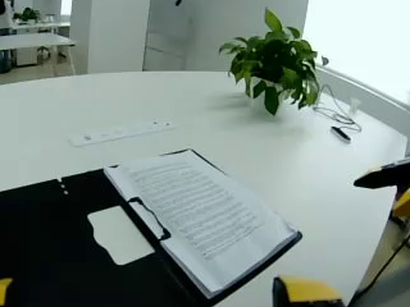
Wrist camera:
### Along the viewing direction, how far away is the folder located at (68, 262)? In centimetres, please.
28.6 centimetres

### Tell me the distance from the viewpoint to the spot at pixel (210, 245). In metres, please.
0.364 metres

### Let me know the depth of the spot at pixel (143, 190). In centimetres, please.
43.9 centimetres

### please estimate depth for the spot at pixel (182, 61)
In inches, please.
134.5 inches

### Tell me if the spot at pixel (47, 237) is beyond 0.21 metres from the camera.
yes

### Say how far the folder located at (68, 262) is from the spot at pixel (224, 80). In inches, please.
50.9 inches

